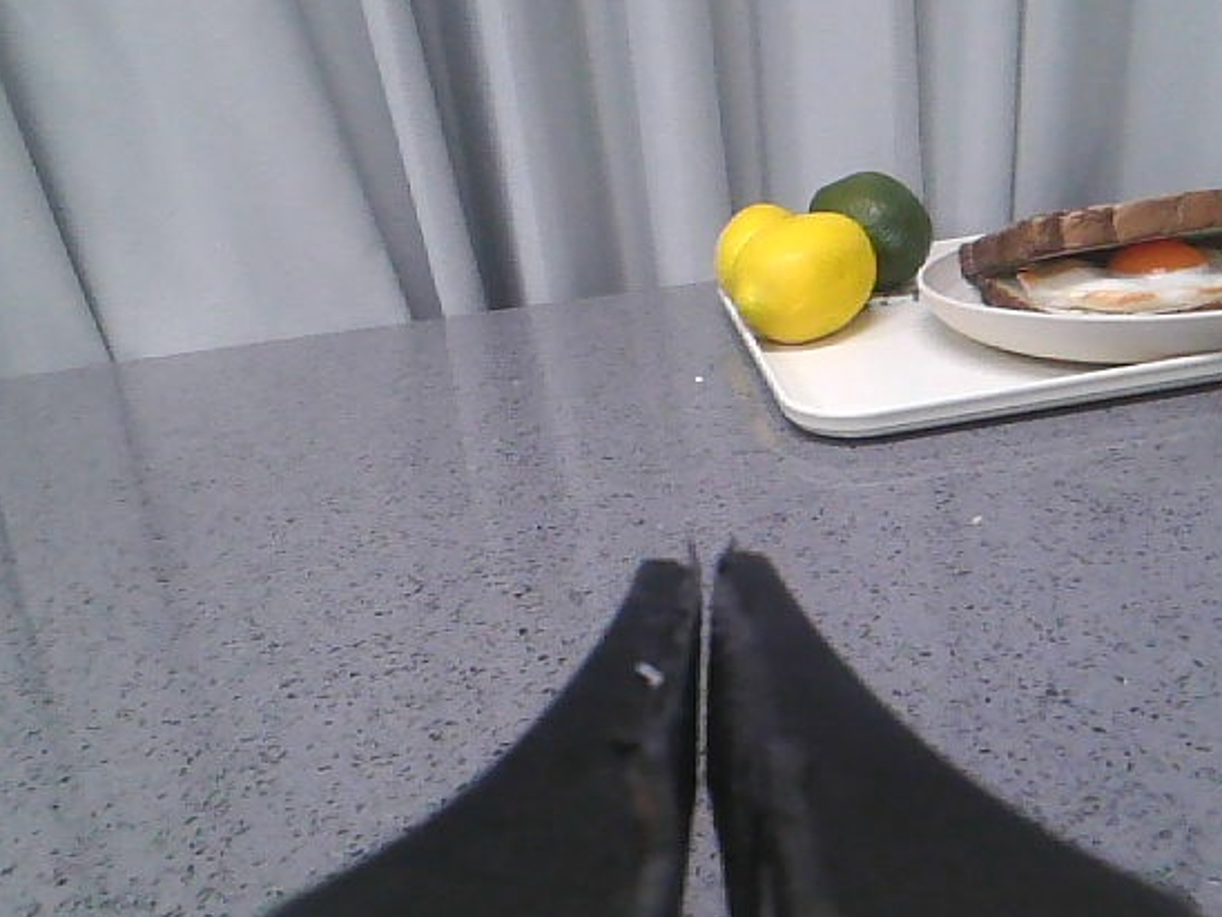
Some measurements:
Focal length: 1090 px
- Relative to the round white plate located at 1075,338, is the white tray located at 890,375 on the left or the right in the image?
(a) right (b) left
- (b) left
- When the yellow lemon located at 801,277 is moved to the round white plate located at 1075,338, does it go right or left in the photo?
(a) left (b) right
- (b) right
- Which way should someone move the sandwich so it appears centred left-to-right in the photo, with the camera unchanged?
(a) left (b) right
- (a) left
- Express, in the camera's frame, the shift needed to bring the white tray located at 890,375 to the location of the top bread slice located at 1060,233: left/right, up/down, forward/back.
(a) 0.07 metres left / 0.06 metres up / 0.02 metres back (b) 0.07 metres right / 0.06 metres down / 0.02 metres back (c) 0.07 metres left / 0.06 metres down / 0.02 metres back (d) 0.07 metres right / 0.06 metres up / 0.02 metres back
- (d) 0.07 metres right / 0.06 metres up / 0.02 metres back
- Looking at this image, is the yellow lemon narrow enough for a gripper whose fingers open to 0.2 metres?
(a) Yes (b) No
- (a) Yes
